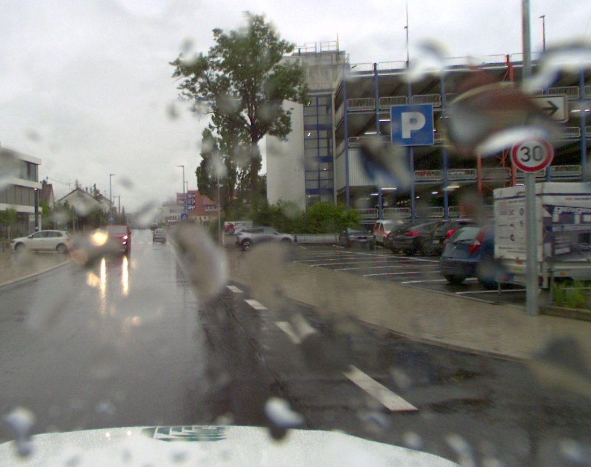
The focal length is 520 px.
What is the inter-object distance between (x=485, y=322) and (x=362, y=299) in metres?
2.99

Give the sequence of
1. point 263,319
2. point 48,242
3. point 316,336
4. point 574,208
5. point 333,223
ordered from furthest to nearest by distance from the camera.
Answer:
point 333,223
point 48,242
point 574,208
point 263,319
point 316,336

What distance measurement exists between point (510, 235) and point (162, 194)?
43896 millimetres

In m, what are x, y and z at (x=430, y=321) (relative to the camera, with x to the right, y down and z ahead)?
(2.04, 1.41, 9.18)

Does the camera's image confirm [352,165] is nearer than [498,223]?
No

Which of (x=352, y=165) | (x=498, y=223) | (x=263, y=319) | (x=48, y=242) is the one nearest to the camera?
(x=263, y=319)

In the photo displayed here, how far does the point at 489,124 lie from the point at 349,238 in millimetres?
26241

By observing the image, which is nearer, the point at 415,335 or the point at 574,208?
the point at 415,335

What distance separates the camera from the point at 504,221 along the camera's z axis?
38.2 ft

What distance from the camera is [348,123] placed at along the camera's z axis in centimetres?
4574

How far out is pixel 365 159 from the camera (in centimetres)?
4608

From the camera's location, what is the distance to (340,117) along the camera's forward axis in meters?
49.2

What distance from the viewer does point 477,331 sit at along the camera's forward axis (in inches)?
325

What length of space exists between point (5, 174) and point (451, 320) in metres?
77.8

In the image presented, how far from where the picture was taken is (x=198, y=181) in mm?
53682

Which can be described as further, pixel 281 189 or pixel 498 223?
pixel 281 189

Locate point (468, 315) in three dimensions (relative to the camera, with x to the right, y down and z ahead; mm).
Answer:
(2681, 1326, 9478)

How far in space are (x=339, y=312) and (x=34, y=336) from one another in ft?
18.3

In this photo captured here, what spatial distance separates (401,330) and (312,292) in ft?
15.5

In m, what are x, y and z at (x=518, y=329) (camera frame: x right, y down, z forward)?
(3.04, 1.36, 8.44)

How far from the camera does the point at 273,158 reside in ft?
199

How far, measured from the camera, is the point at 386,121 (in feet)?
166

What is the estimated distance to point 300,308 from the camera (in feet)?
34.1
